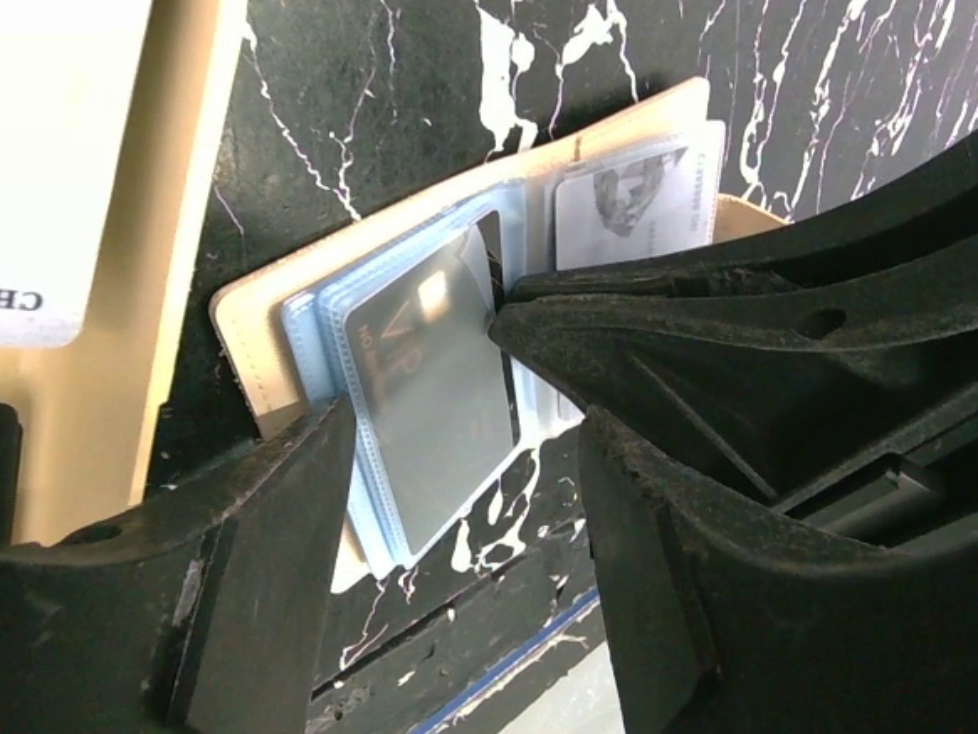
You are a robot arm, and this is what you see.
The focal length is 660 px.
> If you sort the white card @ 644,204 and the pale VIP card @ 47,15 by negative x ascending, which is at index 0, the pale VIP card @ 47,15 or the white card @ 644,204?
The white card
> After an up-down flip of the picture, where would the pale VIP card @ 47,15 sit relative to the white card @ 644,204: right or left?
Left
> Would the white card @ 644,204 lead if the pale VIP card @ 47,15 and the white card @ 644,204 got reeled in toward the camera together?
No
